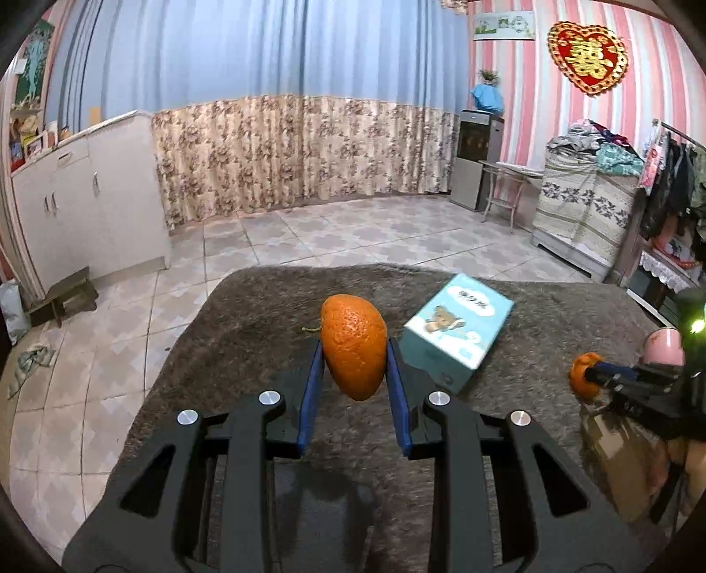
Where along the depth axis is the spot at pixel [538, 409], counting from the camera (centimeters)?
About 19 centimeters.

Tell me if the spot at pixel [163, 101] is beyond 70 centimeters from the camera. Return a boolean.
True

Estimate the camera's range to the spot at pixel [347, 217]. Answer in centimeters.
About 207 centimeters.

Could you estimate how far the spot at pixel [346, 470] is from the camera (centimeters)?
About 16 centimeters.

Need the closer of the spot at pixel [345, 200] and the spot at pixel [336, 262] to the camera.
The spot at pixel [336, 262].

